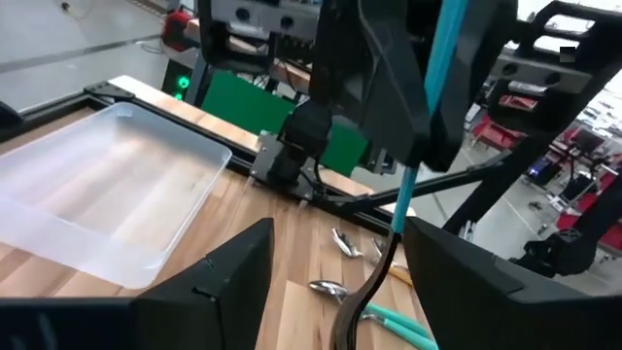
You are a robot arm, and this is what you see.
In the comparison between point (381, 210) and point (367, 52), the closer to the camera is point (367, 52).
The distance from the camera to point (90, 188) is 407 millimeters.
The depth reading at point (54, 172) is 384 millimeters.
